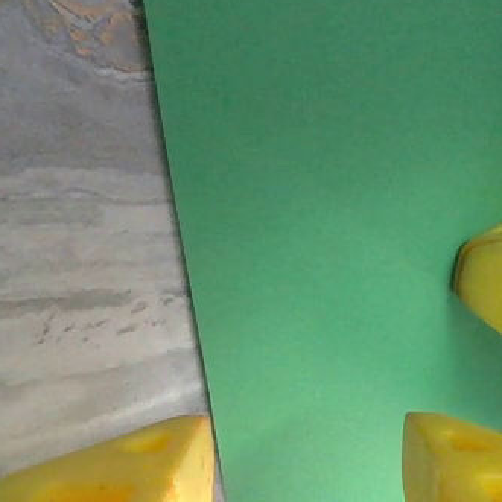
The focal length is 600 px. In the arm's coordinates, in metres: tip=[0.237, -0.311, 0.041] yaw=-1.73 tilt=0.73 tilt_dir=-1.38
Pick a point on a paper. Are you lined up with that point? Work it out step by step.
Paper: at (335, 131)
Going straight down, the gripper lands at: (212, 384)
Error right in the image ~ 0.029 m
Error up in the image ~ 0.046 m
Image right, in the arm's axes = (cos(yaw), sin(yaw)) = (cos(-1.73), sin(-1.73)) = (-0.159, -0.987)
Image up, in the arm's axes = (-sin(yaw), cos(yaw)) = (0.987, -0.159)
Move = error right * image right + error up * image up = 0.029 * (-0.159, -0.987) + 0.046 * (0.987, -0.159) = (0.041, -0.036) m
Goal = tip + move = (0.237, -0.311) + (0.041, -0.036) = (0.278, -0.347) m
Distance to move = sqrt(0.041**2 + (-0.036)**2) = 0.055 m
Lined up (within 0.02 m)? 0.055 >= 0.02, so no
